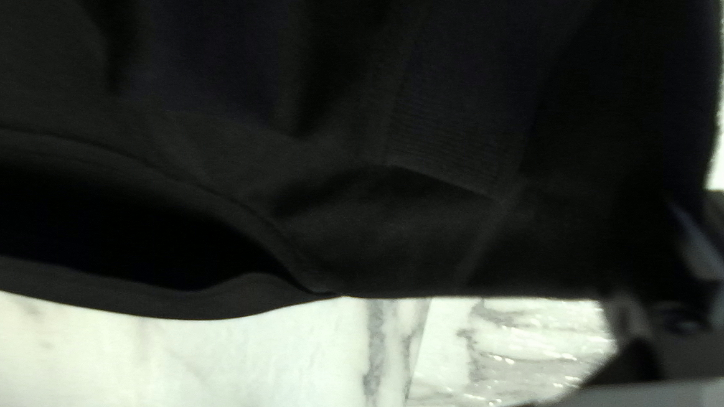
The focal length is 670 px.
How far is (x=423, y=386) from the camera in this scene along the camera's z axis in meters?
0.274

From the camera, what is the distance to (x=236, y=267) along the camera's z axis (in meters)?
0.202

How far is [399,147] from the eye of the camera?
0.160 meters

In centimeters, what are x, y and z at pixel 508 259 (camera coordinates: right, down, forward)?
(4.0, 1.5, 18.2)

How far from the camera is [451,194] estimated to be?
0.601 ft

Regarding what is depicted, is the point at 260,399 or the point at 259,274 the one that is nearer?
the point at 259,274

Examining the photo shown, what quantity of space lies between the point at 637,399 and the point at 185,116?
0.139 meters

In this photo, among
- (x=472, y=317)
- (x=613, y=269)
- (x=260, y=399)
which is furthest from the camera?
(x=260, y=399)

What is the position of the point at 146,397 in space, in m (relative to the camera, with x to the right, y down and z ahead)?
(-0.088, 0.080, 0.278)

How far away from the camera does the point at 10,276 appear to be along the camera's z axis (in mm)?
194

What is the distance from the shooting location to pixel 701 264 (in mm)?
116

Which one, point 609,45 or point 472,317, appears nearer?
point 609,45

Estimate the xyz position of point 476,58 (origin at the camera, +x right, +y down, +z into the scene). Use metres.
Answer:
(0.026, -0.032, 0.150)

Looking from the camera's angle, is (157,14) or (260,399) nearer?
(157,14)

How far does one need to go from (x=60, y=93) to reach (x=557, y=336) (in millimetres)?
189

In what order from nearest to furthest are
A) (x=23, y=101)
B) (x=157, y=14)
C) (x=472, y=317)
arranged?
(x=157, y=14) → (x=23, y=101) → (x=472, y=317)

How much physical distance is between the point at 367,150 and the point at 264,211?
45mm

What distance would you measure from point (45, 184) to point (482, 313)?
151 mm

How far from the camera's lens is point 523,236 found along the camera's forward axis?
17.4 cm

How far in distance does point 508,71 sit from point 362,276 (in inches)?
3.29

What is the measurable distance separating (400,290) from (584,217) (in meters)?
0.070

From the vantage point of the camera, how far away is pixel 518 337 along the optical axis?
25.6 cm

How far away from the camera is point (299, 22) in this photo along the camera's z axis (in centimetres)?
16.1
